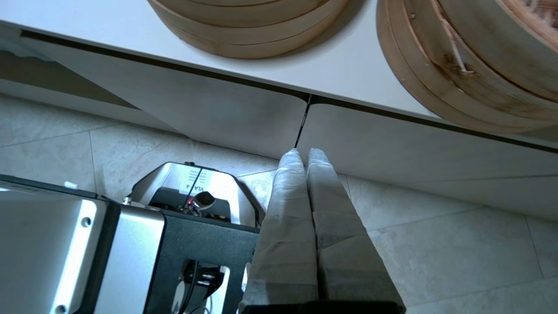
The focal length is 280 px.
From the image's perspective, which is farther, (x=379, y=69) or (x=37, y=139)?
(x=37, y=139)

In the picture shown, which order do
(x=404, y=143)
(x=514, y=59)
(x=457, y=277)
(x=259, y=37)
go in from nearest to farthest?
(x=514, y=59) < (x=259, y=37) < (x=404, y=143) < (x=457, y=277)

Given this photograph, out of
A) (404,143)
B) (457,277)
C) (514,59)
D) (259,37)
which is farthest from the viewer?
(457,277)

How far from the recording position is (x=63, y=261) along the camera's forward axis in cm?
31.4

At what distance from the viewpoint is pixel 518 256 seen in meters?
1.139

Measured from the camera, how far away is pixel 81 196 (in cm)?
33.0

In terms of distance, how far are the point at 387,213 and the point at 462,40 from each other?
3.488 feet

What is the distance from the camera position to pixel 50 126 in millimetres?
1225

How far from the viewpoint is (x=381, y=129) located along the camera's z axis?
41.6 centimetres

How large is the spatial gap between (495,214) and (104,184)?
5.333 ft

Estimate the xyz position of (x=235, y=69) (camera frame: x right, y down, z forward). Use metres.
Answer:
(-0.052, -0.105, 0.328)

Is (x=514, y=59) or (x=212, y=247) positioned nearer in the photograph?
(x=514, y=59)

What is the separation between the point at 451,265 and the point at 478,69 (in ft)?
3.927

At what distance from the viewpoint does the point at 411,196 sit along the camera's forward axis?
1.174 metres

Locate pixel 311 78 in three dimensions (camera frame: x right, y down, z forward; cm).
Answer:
(3.6, -9.3, 32.2)

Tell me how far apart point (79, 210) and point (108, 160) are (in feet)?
3.348

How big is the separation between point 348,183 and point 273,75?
3.054 feet

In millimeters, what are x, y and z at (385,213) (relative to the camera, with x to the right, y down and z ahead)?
(441, 226, 1183)

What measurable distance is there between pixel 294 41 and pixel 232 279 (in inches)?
11.06

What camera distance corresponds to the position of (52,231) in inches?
12.38

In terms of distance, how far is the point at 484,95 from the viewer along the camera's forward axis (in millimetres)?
241

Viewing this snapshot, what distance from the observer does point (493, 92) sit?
23.2cm

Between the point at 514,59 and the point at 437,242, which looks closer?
the point at 514,59
